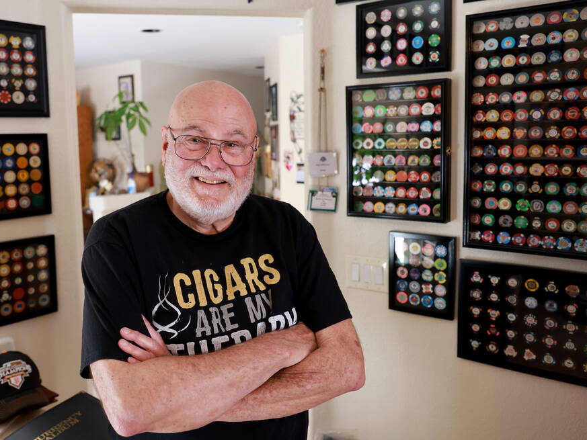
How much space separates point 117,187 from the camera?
24.1 feet

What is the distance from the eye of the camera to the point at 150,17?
451cm

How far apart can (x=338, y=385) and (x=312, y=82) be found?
126 centimetres

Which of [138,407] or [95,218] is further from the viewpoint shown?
[95,218]

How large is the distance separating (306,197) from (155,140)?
18.0 feet

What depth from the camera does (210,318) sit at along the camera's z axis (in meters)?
1.20

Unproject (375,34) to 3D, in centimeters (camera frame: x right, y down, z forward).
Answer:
(30, -68, 194)

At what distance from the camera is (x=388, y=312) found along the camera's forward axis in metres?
2.08

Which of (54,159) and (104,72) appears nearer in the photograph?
(54,159)

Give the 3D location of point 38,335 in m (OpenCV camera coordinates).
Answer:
(-1.08, 0.49, 2.22)

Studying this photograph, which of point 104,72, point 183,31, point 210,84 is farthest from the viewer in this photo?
point 104,72

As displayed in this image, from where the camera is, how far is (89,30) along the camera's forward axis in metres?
4.99

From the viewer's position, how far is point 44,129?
214cm

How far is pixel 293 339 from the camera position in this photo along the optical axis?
1.27m

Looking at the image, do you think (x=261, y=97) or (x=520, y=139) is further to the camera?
(x=261, y=97)

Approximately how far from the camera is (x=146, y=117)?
6923mm

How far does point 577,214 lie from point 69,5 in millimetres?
2023

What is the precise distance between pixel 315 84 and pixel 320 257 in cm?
97

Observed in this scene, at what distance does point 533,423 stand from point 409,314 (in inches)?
21.3

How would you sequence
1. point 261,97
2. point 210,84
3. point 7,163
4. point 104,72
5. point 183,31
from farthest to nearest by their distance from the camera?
point 261,97
point 104,72
point 183,31
point 7,163
point 210,84

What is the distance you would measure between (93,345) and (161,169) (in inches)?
244

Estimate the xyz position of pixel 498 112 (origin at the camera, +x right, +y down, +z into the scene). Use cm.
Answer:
(66, -35, 173)

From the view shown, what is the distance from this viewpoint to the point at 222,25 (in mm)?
4727
